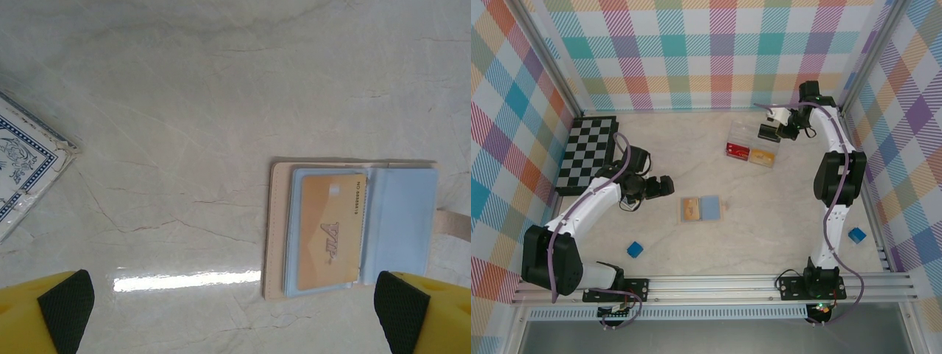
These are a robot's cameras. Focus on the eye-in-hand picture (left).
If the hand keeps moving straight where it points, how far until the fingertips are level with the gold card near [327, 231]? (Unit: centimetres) Looks like 10.6 centimetres.
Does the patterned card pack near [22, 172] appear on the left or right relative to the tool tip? Should be left.
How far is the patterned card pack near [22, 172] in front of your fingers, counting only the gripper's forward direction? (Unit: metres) Close to 0.061 metres.
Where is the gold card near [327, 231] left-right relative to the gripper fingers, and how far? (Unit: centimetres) Something like 7.1 centimetres to the right.
